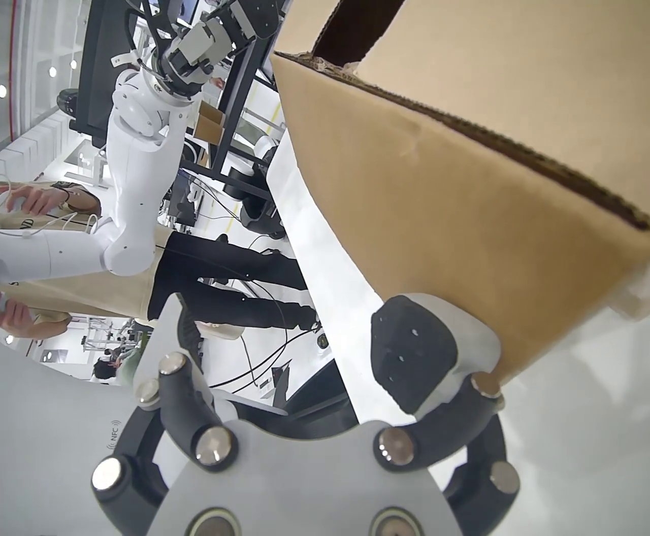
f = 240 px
Q1. How much more remote from the camera is the spot at column 269, row 22 than the spot at column 537, row 487?
(A) 19.0 cm
(B) 7.2 cm
(C) 11.7 cm
(D) 30.9 cm
A1. (C) 11.7 cm

Q2. Which of the two, the spot at column 563, row 343 or the spot at column 201, row 406, is further from the camera?
(A) the spot at column 201, row 406
(B) the spot at column 563, row 343
A2. (B) the spot at column 563, row 343

Q3. Camera distance of the spot at column 358, row 310?
(A) 30.3 cm
(B) 58.1 cm
A3. (A) 30.3 cm

